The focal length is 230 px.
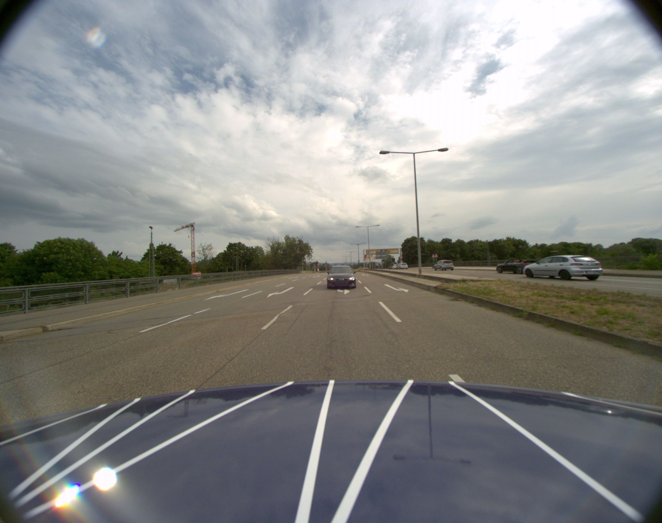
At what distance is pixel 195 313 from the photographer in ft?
29.3

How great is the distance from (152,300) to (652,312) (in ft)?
59.9

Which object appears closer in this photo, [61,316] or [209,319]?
[209,319]

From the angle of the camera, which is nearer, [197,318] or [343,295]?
[197,318]

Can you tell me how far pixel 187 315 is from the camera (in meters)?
8.61

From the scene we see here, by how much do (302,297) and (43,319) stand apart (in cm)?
932

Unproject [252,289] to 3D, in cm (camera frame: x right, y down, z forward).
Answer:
(-614, 193, 1788)

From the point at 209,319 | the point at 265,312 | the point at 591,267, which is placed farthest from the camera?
the point at 591,267

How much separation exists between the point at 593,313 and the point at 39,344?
45.3ft

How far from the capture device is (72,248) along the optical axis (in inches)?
2199

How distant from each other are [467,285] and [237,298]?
12.1 m

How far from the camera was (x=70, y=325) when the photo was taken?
7279 mm

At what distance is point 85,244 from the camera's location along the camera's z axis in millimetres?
56415

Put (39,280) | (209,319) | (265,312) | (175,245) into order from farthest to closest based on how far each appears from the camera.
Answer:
(175,245) > (39,280) > (265,312) > (209,319)

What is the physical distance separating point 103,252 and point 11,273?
1459cm

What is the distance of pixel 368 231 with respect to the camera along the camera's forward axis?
5428 centimetres

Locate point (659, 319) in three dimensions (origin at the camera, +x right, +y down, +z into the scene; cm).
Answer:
(697, 117, 495)

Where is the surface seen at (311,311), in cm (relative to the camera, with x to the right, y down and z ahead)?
(-75, 170, 831)

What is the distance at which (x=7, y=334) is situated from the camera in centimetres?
642

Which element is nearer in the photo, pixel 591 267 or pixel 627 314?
pixel 627 314

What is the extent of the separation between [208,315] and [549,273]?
1865cm

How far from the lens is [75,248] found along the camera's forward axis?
54.3 meters

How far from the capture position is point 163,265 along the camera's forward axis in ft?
240
